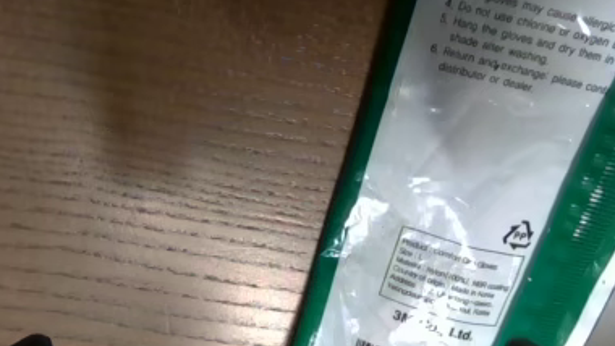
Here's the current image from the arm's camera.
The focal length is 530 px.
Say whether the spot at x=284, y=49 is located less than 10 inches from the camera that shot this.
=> yes
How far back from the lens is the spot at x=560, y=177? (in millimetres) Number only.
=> 137
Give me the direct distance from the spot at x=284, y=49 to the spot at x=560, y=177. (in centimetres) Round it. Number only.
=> 8
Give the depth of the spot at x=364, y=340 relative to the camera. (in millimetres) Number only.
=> 154
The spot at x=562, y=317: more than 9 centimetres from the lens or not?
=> yes
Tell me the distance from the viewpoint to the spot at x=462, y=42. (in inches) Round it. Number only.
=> 5
